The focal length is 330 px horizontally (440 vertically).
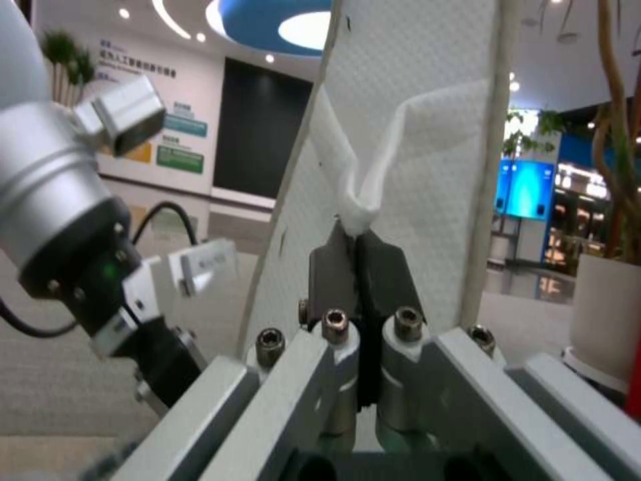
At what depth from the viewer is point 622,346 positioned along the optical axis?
135.8 cm

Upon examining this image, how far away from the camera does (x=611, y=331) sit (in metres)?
1.384

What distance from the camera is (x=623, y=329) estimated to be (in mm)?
1355

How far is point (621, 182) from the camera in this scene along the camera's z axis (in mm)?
1481

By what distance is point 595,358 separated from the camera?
1.433m
